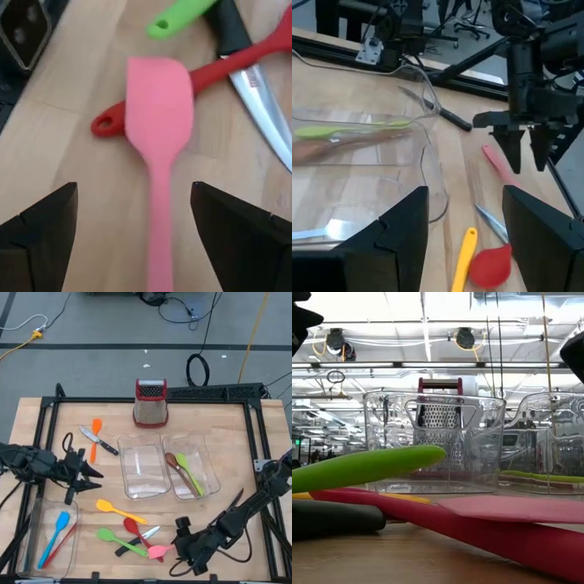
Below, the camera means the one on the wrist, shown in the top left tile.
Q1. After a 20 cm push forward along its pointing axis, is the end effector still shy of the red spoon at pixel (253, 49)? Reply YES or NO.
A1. NO

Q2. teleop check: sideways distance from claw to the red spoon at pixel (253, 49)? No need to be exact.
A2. right 8 cm

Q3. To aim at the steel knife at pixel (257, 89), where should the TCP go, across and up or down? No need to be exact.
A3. right 8 cm, up 3 cm

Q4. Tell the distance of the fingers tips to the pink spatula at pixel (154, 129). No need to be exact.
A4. 5 cm

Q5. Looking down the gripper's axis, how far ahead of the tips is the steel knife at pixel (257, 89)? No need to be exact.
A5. 7 cm

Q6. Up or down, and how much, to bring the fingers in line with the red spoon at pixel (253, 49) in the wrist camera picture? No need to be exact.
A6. up 6 cm

